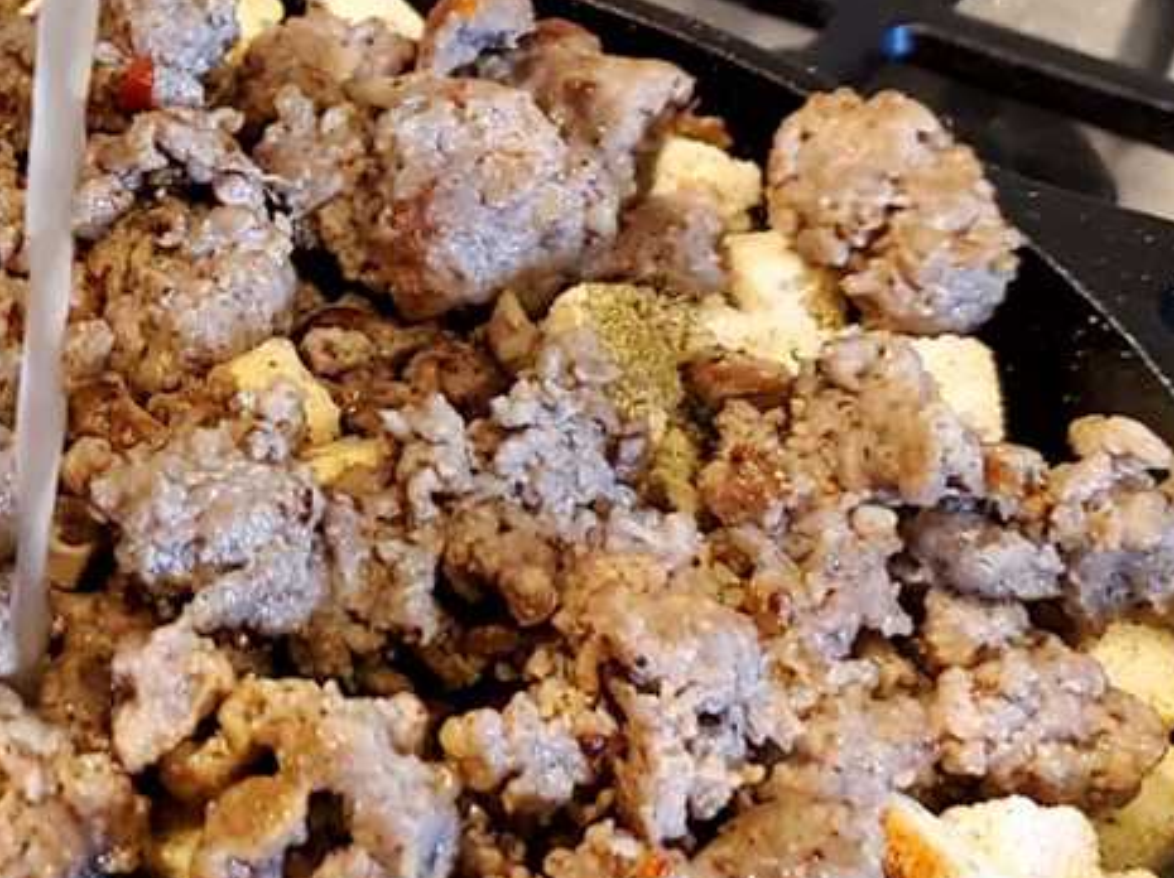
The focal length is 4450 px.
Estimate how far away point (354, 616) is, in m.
0.445
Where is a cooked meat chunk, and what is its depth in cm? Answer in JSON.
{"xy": [892, 210], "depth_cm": 48.0}
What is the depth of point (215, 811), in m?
0.421
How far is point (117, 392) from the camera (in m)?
0.474
